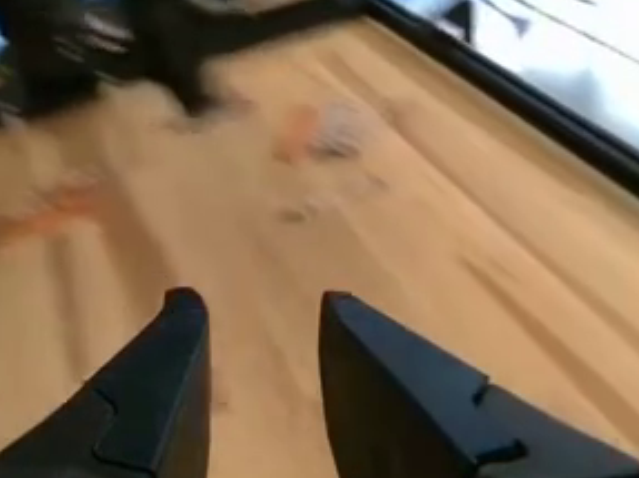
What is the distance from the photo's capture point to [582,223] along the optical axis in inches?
20.64

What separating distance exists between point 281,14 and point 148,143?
0.27 meters

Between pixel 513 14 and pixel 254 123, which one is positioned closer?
pixel 254 123

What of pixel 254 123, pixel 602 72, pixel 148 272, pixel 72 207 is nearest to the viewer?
pixel 148 272

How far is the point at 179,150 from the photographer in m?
0.64

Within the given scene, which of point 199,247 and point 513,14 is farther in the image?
point 513,14

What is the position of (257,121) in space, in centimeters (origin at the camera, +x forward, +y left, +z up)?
(67.1, 6.0, 11.1)

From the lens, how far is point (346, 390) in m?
0.09

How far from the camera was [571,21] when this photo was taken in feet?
9.13

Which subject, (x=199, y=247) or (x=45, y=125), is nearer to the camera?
(x=199, y=247)

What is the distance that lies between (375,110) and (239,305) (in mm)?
268

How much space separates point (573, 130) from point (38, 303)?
1.402 ft

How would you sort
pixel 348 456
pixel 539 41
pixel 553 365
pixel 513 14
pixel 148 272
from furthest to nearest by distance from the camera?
pixel 513 14, pixel 539 41, pixel 148 272, pixel 553 365, pixel 348 456

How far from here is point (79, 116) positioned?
71.2 cm

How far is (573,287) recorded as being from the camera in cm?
47.8

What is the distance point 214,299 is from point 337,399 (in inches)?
15.85

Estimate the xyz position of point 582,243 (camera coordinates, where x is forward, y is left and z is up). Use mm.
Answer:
(508, -170, -2)

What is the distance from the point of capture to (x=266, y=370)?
1.444 feet

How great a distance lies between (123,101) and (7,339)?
0.34m

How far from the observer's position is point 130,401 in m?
0.07

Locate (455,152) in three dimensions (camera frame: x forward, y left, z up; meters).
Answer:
(0.604, -0.107, 0.071)

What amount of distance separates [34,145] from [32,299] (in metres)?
0.23

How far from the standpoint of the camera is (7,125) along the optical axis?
2.335ft
